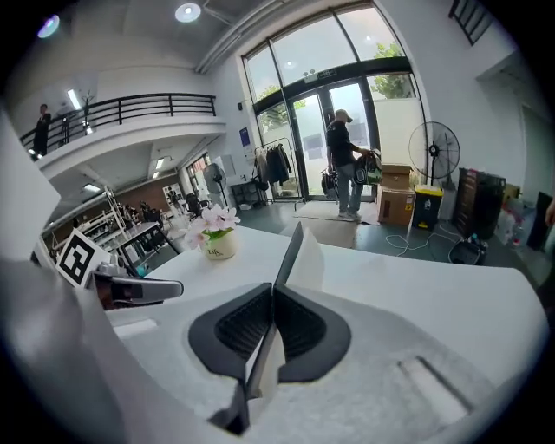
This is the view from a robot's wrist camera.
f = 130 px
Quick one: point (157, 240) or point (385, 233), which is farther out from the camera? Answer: point (157, 240)
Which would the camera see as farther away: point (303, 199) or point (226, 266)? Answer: point (303, 199)
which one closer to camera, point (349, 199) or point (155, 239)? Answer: point (349, 199)
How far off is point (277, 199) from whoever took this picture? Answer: 3.71 m
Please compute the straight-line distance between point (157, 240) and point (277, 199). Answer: 3.44 m
